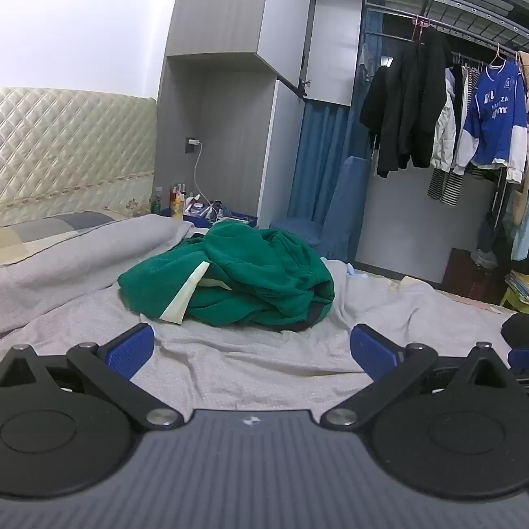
How long is the green hoodie at (x=243, y=274) please?
=> 48.1 cm
What depth does the camera see the green hoodie at (x=243, y=274) at?
=> 66.1 cm
Would you say the quilted cream cover at (x=12, y=155) or the bedspread at (x=55, y=300) is farther from the camera?
=> the quilted cream cover
How far are the quilted cream cover at (x=12, y=155) and the bedspread at (x=55, y=300) from each other?
=> 53.2 cm
